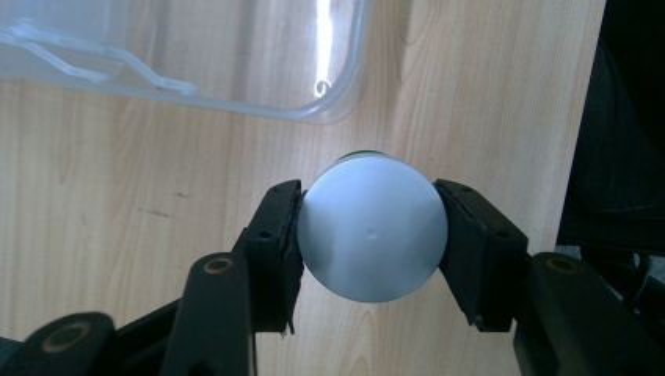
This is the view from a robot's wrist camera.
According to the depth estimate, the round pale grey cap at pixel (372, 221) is 9 centimetres from the camera.
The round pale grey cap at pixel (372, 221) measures 4 centimetres across.
